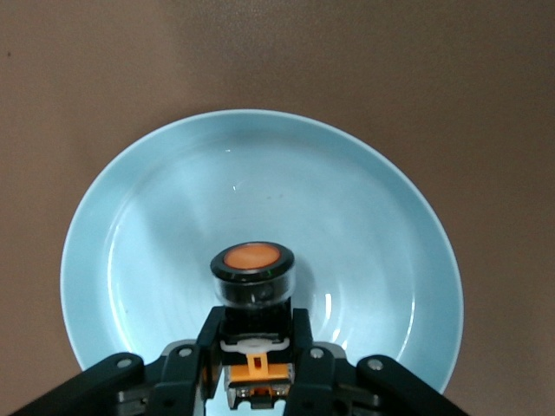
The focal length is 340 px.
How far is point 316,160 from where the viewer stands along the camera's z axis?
5.74 inches

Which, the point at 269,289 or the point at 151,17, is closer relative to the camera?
the point at 269,289

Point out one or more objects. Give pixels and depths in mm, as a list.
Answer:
- orange switch (251, 272): 124 mm
- blue plate (173, 217): 162 mm

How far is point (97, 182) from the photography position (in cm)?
14.9

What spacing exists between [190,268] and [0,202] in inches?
4.33

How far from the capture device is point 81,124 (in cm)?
16.4

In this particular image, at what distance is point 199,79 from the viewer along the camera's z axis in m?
0.153

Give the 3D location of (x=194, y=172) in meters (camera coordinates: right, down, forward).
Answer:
(-0.039, -0.018, 0.155)

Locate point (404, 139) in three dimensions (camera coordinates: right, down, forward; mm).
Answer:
(55, -32, 148)

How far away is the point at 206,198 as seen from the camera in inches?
6.26

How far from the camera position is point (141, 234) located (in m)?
0.165

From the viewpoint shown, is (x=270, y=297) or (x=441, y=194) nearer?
(x=270, y=297)

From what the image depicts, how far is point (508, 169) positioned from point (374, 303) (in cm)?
8.4

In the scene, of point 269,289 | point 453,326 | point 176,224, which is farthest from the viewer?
point 176,224

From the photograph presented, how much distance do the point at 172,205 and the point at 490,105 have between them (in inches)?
5.84

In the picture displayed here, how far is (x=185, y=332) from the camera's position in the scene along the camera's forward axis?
175 millimetres

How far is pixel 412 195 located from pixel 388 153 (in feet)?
0.078

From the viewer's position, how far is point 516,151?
144 millimetres
